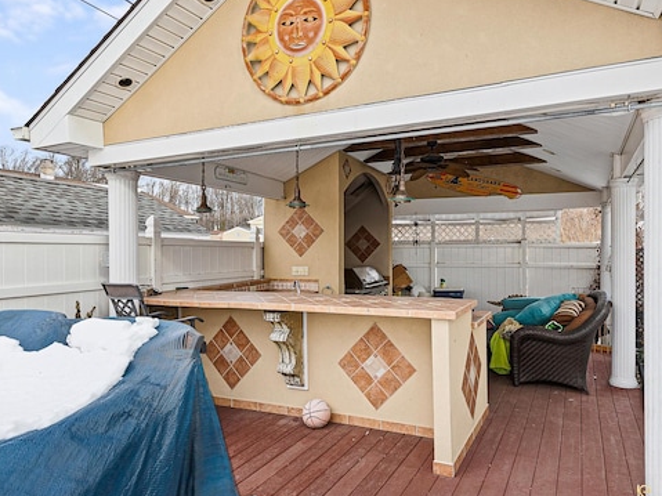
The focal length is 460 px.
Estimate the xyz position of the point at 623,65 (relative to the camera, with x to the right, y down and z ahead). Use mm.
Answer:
(1629, -1015, 2408)

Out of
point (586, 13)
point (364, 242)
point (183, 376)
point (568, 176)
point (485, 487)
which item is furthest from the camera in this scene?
point (364, 242)

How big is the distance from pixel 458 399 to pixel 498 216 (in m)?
7.48

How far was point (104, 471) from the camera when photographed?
0.98m

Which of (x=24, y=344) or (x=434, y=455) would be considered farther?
(x=434, y=455)

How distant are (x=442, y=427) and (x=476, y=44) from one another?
2674 millimetres

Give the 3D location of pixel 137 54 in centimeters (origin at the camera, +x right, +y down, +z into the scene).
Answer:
(-163, -165, 407)

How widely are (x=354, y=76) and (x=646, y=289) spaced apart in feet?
7.67

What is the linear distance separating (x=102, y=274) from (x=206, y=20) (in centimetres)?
270

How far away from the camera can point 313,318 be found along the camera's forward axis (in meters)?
4.47

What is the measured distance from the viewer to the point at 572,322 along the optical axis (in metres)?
5.02

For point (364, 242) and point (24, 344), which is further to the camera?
point (364, 242)

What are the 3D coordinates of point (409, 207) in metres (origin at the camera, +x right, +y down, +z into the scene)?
(1.58, -0.80, 9.08)

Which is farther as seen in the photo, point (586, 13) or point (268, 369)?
point (268, 369)

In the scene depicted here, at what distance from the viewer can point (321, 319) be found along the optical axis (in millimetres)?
4438

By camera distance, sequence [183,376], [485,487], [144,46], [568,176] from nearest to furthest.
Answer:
[183,376] < [485,487] < [144,46] < [568,176]

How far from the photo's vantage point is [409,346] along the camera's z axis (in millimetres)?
3987

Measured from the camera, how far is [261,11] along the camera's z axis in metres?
3.68

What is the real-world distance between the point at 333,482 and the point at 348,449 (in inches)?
20.9

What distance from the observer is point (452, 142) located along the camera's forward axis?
19.0 feet

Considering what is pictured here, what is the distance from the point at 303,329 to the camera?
447 cm

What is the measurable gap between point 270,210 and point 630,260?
463 centimetres

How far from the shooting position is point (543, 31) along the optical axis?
2.63 m
